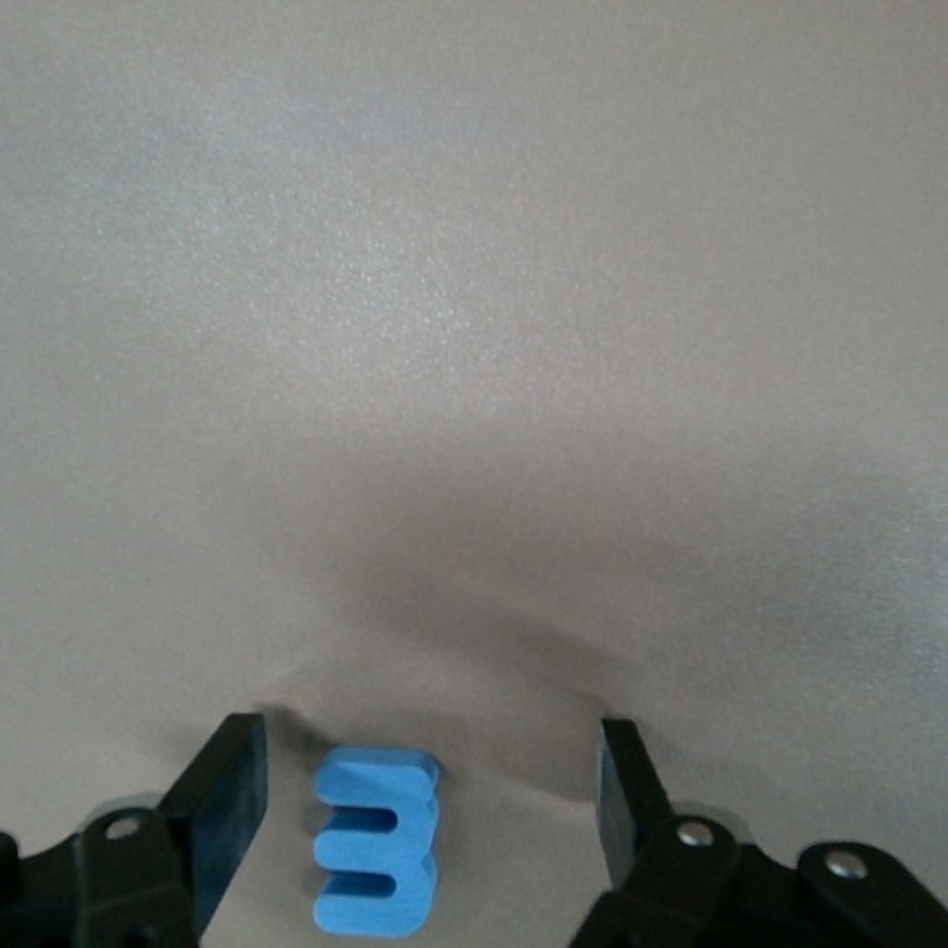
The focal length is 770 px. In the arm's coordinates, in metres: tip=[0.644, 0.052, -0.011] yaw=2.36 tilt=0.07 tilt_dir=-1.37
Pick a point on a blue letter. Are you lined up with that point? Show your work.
Blue letter: at (376, 840)
Spot straight below the gripper: (430, 771)
Error right in the image ≈ -0.009 m
Error up in the image ≈ -0.009 m
Image right, in the arm's axes = (cos(yaw), sin(yaw)) = (cos(2.36), sin(2.36)) = (-0.710, 0.704)
Image up, in the arm's axes = (-sin(yaw), cos(yaw)) = (-0.704, -0.710)
Move = error right × image right + error up × image up = -0.009 × (-0.710, 0.704) + (-0.009) × (-0.704, -0.710) = (0.013, 0.000) m
New position = tip + move = (0.644, 0.052) + (0.013, 0.000) = (0.657, 0.052) m
Distance to move = √(0.013² + 0.000²) = 0.013 m
Lined up (within 0.02 m)? 0.013 < 0.02, so yes
